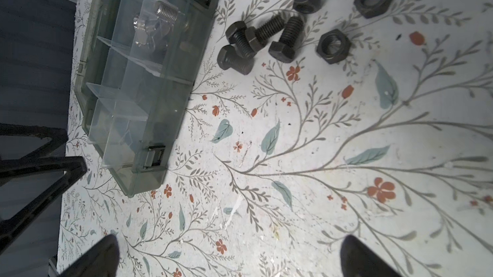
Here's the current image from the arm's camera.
Prompt: what move, relative to the hand itself, reaches the dark grey screw located at column 229, row 60
(in millimetres) No need to be exact.
Response: right: 2, up: 36 and forward: 167

